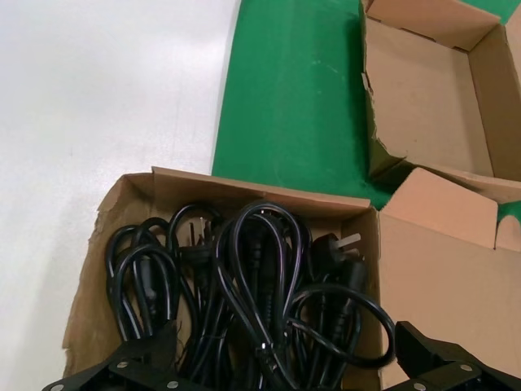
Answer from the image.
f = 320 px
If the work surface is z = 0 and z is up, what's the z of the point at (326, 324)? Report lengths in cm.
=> 3.7 cm
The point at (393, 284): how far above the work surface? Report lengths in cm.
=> 4.7 cm
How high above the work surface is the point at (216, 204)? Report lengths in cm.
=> 1.8 cm
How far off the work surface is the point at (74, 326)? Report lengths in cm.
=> 3.8 cm
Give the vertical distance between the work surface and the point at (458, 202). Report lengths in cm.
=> 4.4 cm
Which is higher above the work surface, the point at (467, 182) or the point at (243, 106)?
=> the point at (467, 182)
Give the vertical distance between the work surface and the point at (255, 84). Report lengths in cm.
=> 0.0 cm
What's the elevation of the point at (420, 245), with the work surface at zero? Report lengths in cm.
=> 4.0 cm
